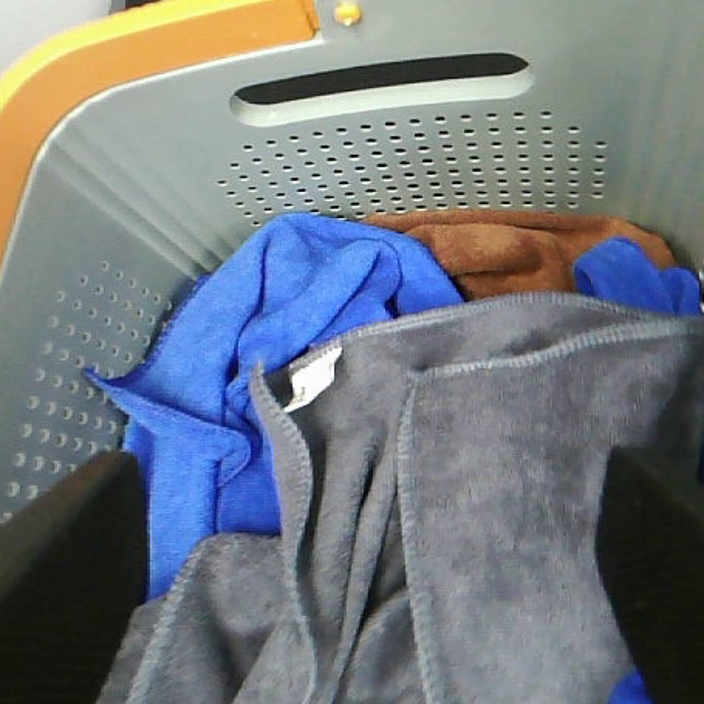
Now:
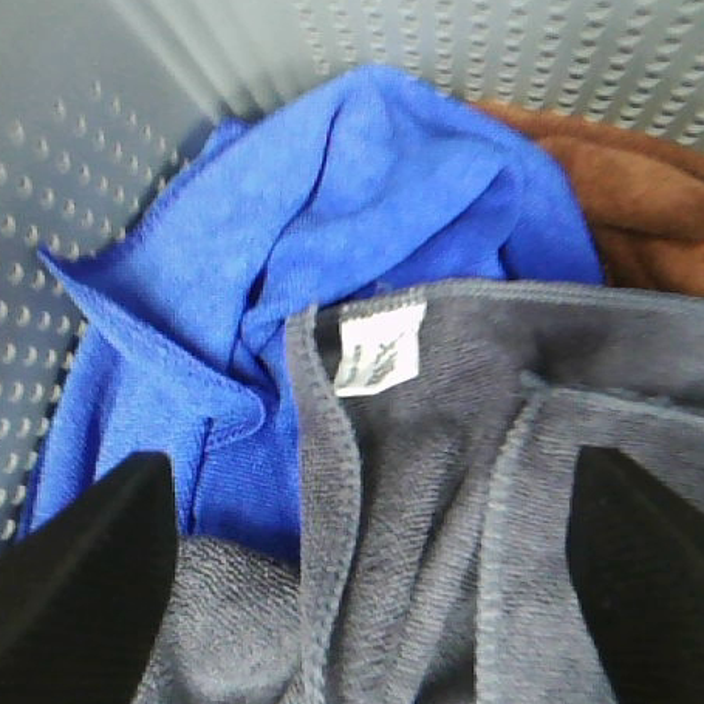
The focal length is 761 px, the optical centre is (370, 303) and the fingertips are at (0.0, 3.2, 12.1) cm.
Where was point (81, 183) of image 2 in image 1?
[107, 328]
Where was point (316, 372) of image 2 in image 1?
[268, 399]
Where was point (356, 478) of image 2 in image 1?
[307, 460]
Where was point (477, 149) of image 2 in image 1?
[359, 245]
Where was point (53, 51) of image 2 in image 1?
[75, 248]
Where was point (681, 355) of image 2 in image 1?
[505, 330]
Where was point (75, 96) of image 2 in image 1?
[93, 273]
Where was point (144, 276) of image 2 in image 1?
[158, 380]
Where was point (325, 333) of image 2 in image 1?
[280, 384]
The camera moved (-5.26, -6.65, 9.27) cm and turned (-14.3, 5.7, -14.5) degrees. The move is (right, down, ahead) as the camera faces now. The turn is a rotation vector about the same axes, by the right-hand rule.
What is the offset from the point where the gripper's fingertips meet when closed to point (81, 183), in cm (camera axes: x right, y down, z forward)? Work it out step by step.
Match in image 1: (107, 328)
Lens distortion: small
Corrected for the turn = (107, 328) rotated by (14.3, -5.7, 14.5) degrees = (36, 51)
Disparity in y = 51 - 183 = -132 px
Pixels from centre = 51 - 303 = -252 px
Depth = (focal length * move down - pixels from centre * move ahead) / disparity = (761 * (-6.65) - (-252) * 9.27) / (-132) = (-5060.65 - (-2336.04)) / (-132) = -2724.61 / (-132) = 20.6 cm
Right of the camera = (x - centre x) * depth / focal length = (81 - 370) * 20.6 / 761 = -7.8 cm
Down from the camera = (y - centre y) * depth / focal length = (183 - 303) * 20.6 / 761 = -3.2 cm
Offset = (right, down, depth) - fingertips = (-7.8, -3.2, 20.6) - (0.0, 3.2, 12.1) = (-7.8, -6.4, 8.5) cm
Is that point where the fingertips would close? no
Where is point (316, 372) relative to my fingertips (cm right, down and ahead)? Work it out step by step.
Match in image 1: (268, 399)
Lens distortion: small
Corrected for the turn = (268, 399) rotated by (14.3, -5.7, 14.5) degrees = (192, 171)
Disparity in y = 171 - 372 = -201 px
Pixels from centre = 171 - 303 = -132 px
Depth = (focal length * move down - pixels from centre * move ahead) / disparity = (761 * (-6.65) - (-132) * 9.27) / (-201) = (-5060.65 - (-1223.64)) / (-201) = -3837.01 / (-201) = 19.1 cm
Right of the camera = (x - centre x) * depth / focal length = (316 - 370) * 19.1 / 761 = -1.4 cm
Down from the camera = (y - centre y) * depth / focal length = (372 - 303) * 19.1 / 761 = 1.7 cm
Offset = (right, down, depth) - fingertips = (-1.4, 1.7, 19.1) - (0.0, 3.2, 12.1) = (-1.4, -1.5, 7.0) cm
Is that point where the fingertips would close? no
